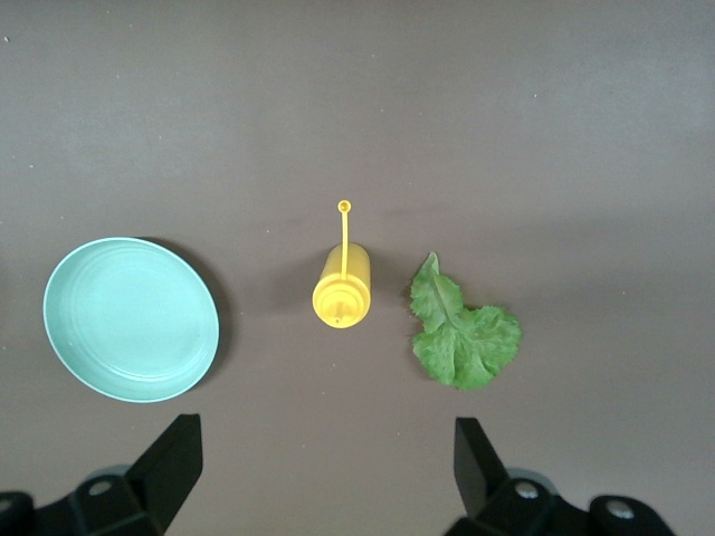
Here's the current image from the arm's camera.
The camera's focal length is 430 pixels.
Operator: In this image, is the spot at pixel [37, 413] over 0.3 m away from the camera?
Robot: yep
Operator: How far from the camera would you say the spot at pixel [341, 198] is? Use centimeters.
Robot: 47.1
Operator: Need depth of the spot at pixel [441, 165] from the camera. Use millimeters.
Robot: 461
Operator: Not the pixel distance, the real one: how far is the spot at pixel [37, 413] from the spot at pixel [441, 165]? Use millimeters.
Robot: 582
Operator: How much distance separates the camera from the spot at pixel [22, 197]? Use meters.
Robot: 0.477
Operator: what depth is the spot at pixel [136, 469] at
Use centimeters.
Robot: 11.5
